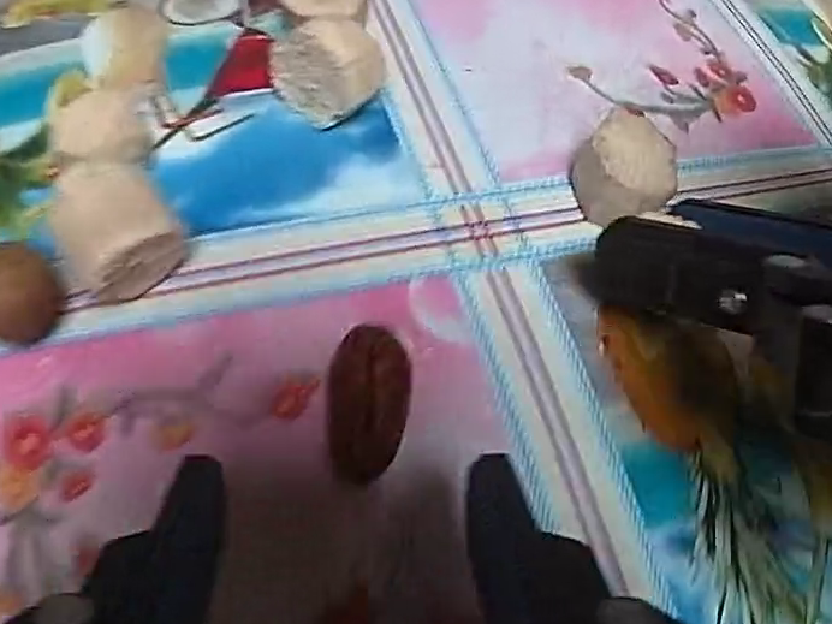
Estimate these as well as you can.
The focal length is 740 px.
The actual length of the wrinkled dark red date @ (372, 370) is close to 0.03 m.
The image puts the wrinkled dark red date @ (372, 370) at a depth of 0.14 m.
